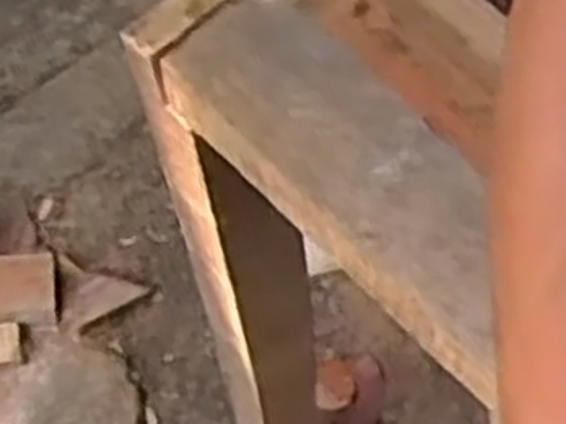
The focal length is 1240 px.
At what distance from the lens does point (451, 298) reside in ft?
1.496

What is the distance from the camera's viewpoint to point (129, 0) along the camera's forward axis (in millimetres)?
1361

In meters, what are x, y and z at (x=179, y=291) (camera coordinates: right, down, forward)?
(-0.101, 0.078, 1.219)

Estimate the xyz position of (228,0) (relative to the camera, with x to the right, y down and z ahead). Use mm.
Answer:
(-22, -86, 510)

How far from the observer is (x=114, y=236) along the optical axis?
1.225m

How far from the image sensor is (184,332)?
1200mm

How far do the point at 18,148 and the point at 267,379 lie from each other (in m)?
0.507

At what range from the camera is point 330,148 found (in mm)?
481

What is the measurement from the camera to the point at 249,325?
728 mm

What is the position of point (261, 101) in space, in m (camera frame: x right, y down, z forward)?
(-0.008, -0.043, 0.488)

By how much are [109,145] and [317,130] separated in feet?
2.608

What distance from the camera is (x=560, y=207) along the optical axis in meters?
0.353

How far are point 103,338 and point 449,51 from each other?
17.02 inches

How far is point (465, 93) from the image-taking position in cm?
121.8

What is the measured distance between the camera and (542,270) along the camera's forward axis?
0.361 metres
